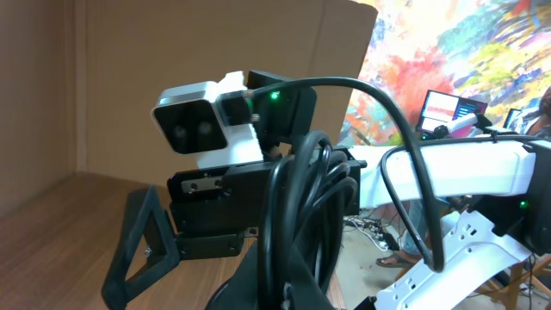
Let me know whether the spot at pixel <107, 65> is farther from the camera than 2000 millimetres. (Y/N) N
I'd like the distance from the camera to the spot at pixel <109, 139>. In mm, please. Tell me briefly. Around 867 millimetres.
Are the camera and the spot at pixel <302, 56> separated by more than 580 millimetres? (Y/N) Y
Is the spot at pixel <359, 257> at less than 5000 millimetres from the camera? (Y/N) Y
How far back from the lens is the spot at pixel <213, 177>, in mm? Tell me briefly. 211 millimetres, roughly.
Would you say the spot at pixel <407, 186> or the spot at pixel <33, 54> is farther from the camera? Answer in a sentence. The farther one is the spot at pixel <33, 54>.
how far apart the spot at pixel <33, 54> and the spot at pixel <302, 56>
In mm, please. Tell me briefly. Somewhere around 661 millimetres.
